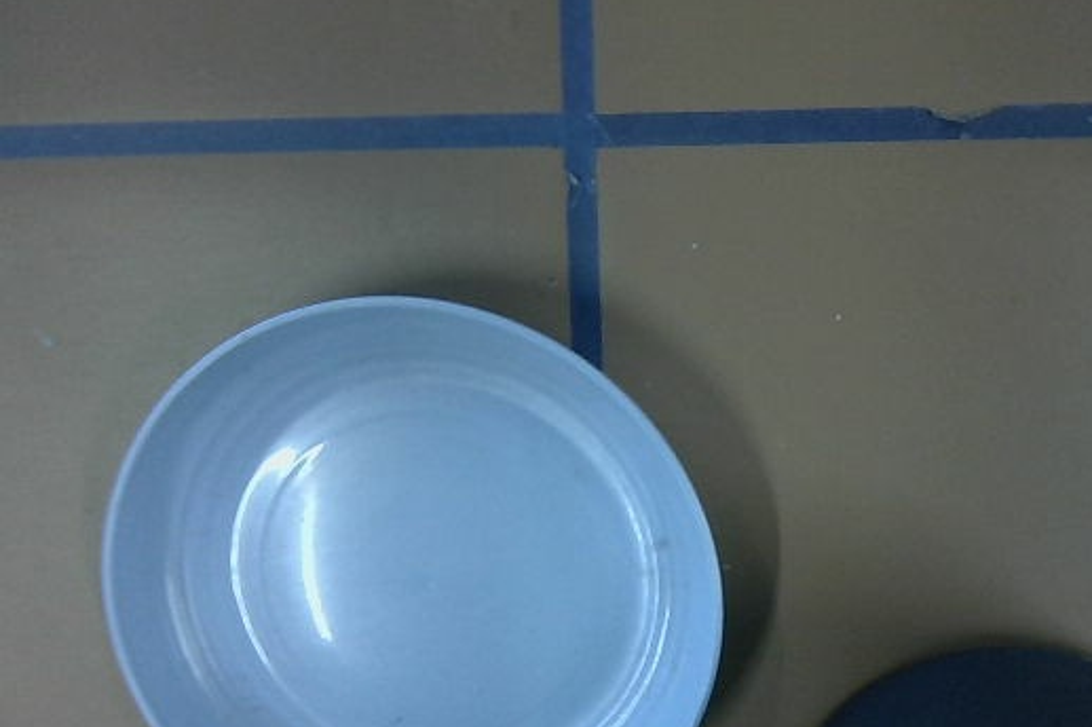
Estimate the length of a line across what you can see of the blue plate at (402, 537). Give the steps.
Real size ~ 19.9 cm
Edge pixels: (104, 555), (720, 615)
Size in the image = sqrt((720 - 104)**2 + (615 - 555)**2) = 619 px
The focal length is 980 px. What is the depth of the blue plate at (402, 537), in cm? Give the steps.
Depth = focal length * real size / size in the image = 980 * 19.9 / 619 = 31.5 cm
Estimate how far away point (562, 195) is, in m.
0.30
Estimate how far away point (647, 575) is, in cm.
32.4
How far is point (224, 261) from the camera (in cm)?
31.6
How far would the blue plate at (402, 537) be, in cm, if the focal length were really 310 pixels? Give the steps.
Depth = focal length * real size / size in the image = 310 * 19.9 / 619 = 10.0 cm
